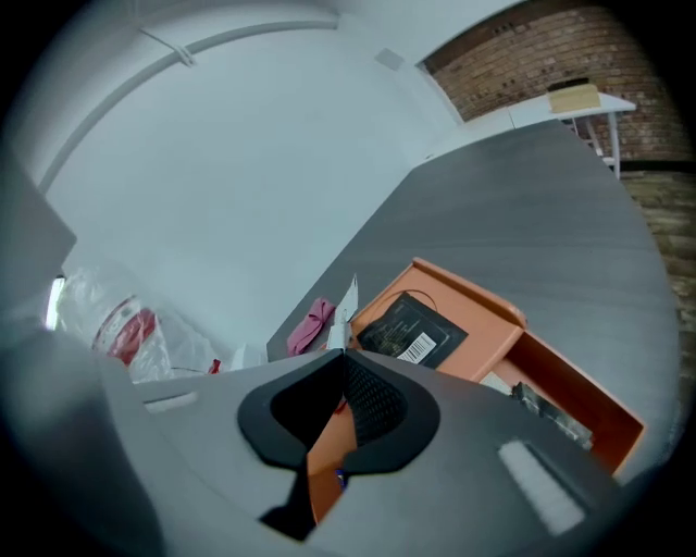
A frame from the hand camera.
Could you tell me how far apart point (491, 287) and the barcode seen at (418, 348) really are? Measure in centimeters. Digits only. 14.5
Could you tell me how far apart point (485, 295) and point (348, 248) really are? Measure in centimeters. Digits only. 55.2
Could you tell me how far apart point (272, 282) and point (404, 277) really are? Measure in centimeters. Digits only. 50.2
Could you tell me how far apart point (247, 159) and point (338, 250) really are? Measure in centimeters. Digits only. 49.9
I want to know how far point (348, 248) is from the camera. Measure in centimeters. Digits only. 63.5
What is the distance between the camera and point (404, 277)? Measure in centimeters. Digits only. 19.7
